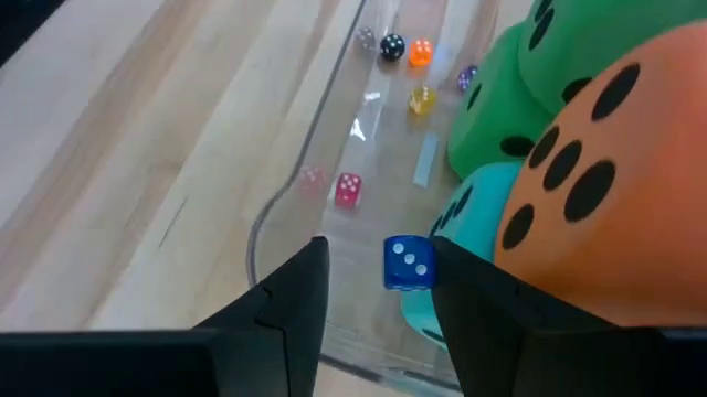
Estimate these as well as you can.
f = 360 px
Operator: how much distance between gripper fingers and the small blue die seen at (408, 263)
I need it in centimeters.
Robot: 1.5
